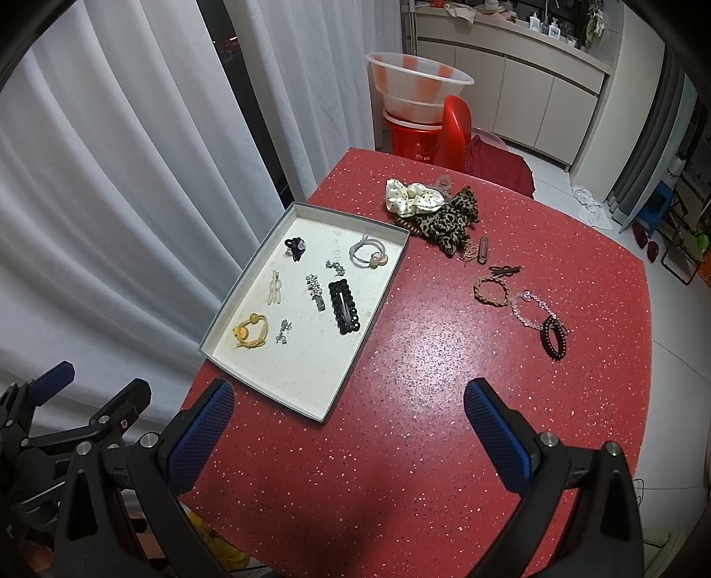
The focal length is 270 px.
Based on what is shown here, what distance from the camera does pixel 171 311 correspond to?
0.507 meters

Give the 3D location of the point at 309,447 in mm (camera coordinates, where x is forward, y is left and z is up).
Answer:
(311, 48, -182)

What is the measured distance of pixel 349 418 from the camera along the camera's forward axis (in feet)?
1.055

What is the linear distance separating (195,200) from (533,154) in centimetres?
192.8

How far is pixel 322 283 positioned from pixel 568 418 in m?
0.423

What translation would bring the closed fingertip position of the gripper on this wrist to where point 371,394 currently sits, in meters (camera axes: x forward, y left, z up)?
(0.202, -0.029, -0.078)

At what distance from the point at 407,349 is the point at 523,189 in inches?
33.39

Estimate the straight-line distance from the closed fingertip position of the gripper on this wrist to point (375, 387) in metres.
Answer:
0.220

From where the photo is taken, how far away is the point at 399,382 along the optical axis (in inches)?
13.12

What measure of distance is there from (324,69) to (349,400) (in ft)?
2.684

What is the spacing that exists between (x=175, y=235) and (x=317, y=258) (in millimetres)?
284

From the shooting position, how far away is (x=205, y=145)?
40.3 centimetres

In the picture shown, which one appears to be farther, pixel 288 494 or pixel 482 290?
pixel 482 290

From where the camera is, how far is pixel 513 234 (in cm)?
40.7

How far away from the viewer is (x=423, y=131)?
0.999 metres

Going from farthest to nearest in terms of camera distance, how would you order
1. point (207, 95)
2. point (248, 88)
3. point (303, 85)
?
1. point (303, 85)
2. point (248, 88)
3. point (207, 95)

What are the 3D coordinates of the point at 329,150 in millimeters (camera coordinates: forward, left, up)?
(793, 59, 498)

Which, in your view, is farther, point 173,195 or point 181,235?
point 181,235

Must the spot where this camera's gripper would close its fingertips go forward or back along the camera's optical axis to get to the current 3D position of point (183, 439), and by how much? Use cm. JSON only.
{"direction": "back", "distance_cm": 6.1}

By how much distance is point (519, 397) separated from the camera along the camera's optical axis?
0.976ft

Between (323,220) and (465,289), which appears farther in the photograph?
(323,220)

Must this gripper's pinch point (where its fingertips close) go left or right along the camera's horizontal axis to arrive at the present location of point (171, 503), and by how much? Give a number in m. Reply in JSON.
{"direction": "left", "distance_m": 0.046}

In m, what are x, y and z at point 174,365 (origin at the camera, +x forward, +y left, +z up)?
(0.590, 0.447, -0.160)

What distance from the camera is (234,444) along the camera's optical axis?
12.57 inches

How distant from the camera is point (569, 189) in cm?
116.4

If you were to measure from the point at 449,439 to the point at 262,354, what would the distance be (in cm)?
27.5

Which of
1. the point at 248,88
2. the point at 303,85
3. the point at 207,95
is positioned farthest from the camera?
the point at 303,85
